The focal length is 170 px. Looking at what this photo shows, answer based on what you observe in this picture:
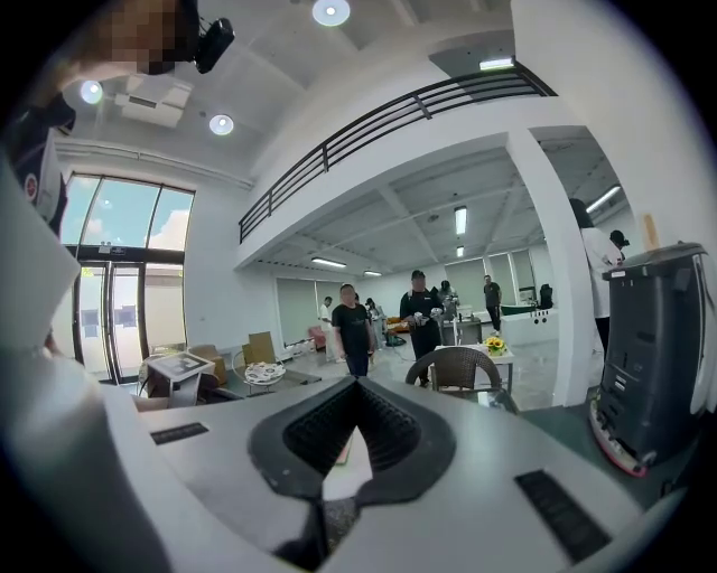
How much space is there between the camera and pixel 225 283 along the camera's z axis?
10.678 feet

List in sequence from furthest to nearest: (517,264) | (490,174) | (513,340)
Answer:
(517,264)
(513,340)
(490,174)

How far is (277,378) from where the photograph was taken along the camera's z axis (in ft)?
4.574

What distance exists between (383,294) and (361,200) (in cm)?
424.4

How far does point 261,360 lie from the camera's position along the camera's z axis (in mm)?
3556

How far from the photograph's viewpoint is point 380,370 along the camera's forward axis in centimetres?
320.9

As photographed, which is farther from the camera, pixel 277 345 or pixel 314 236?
pixel 277 345

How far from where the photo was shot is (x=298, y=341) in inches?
186.03

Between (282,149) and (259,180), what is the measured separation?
3.466ft

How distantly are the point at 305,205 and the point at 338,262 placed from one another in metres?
2.204

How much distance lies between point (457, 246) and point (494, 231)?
123.8 cm

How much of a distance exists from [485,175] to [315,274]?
5.065 m

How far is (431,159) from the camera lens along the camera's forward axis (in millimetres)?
1286

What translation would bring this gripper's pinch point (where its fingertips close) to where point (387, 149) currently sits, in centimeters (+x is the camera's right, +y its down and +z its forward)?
(28.9, -152.3, 131.8)

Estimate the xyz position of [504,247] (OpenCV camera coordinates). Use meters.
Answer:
(4.565, -1.398, 4.279)

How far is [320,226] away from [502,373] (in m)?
3.116

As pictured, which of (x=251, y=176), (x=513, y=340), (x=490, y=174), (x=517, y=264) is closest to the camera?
(x=490, y=174)

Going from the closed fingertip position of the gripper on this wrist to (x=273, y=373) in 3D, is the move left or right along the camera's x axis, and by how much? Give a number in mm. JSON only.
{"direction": "left", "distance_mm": 837}

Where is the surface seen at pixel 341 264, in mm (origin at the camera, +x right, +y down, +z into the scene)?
(-479, -712, 4328)

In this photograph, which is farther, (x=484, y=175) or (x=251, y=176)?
(x=251, y=176)

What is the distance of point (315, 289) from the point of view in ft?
18.066

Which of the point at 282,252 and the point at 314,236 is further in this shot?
the point at 282,252

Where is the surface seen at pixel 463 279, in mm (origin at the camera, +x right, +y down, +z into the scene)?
(3379, -423, 5011)

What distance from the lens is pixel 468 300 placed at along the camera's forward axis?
490.4 cm

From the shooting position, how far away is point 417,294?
7.199 ft

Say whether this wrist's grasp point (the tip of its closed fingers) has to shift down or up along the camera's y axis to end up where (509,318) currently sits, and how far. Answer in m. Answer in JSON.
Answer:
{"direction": "down", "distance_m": 0.514}

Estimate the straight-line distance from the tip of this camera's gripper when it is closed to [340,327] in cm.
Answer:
186.6
